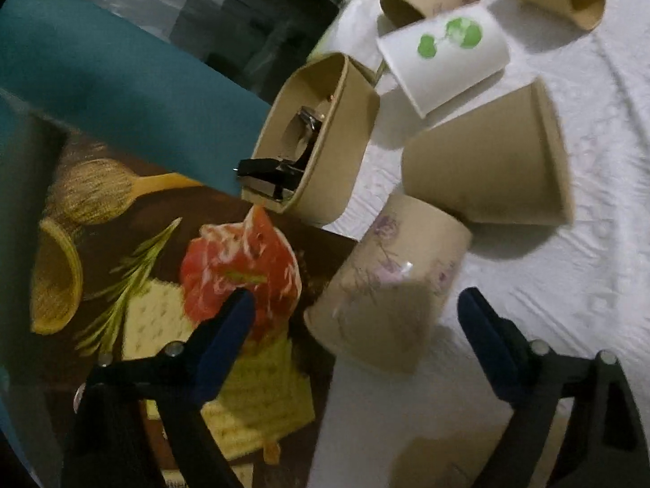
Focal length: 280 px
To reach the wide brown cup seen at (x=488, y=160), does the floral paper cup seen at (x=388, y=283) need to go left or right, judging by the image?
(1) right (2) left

(1) right

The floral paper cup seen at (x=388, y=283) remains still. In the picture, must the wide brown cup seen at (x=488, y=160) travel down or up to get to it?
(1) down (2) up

(1) down

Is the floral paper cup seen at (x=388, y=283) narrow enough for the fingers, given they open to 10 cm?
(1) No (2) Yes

(2) Yes

